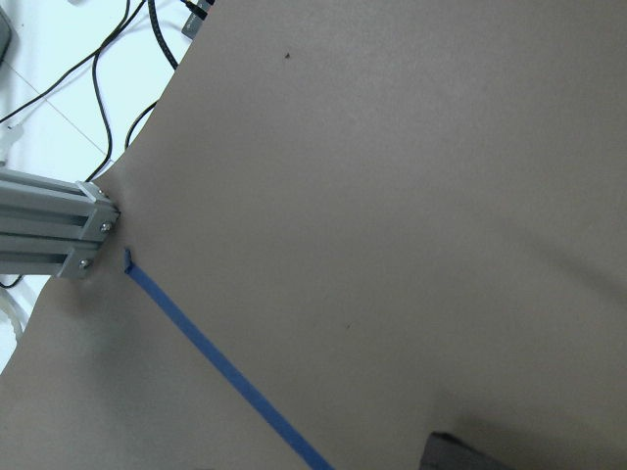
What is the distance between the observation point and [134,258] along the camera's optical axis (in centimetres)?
33.5

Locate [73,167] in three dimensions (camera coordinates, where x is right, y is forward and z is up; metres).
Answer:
(-0.281, 0.528, 0.077)

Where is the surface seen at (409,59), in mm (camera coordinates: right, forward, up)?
(55, 266, 102)

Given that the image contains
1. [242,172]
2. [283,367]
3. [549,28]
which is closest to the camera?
[549,28]

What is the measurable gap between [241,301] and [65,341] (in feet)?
0.54

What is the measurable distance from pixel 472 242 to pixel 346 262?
0.07 meters

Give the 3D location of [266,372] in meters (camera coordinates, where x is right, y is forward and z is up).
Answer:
(-0.030, 0.283, -0.087)

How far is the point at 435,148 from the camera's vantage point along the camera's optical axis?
255 mm

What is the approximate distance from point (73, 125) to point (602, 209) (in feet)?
1.77

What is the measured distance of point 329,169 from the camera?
279 millimetres

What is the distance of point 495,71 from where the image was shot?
24.5cm

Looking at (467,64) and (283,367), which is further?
(283,367)

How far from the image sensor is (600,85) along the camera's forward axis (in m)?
0.23

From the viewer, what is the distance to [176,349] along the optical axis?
0.31 meters

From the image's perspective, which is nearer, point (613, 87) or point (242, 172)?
point (613, 87)

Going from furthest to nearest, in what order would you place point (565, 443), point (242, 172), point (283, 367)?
point (242, 172) → point (283, 367) → point (565, 443)

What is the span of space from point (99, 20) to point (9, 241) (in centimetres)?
36.9

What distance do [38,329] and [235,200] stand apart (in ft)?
0.69

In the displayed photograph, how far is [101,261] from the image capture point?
347mm

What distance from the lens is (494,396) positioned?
9.07 inches

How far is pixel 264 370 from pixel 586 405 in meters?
0.17

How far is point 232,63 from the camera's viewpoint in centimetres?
31.6

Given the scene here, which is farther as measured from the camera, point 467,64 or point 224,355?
point 224,355
